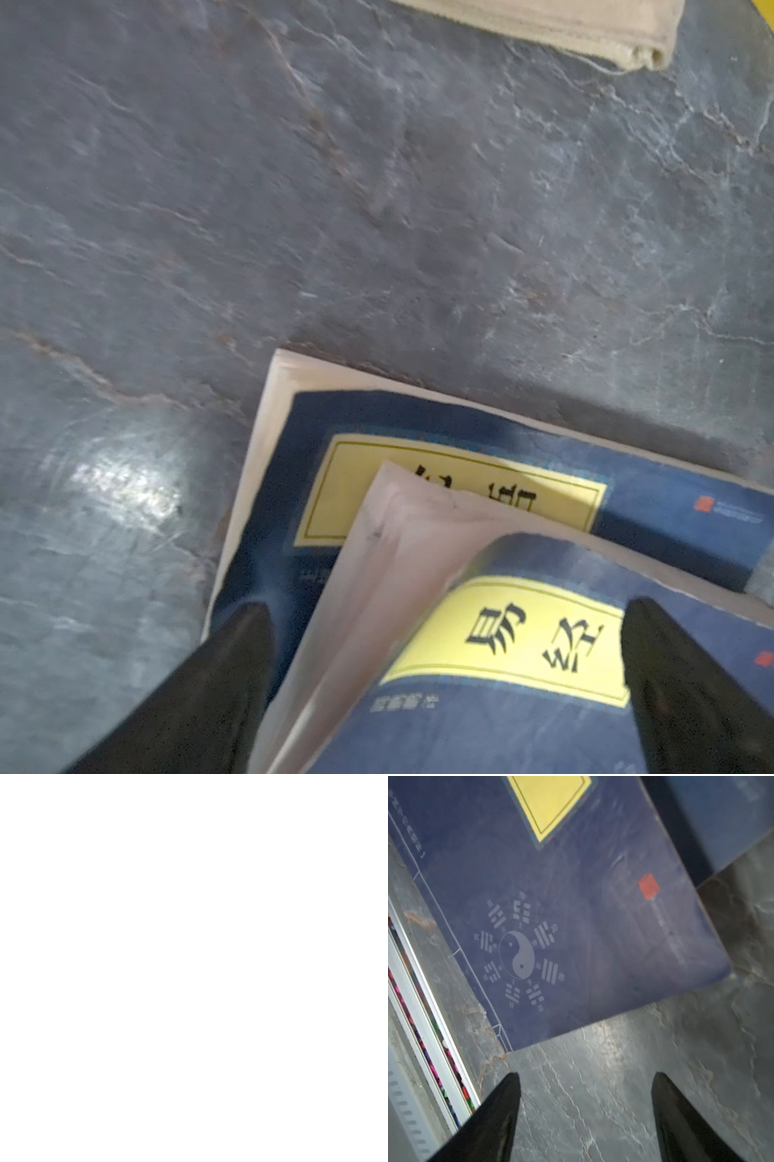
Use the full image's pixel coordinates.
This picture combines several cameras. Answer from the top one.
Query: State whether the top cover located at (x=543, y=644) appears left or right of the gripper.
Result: Right.
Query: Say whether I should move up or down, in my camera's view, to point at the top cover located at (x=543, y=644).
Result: Down.
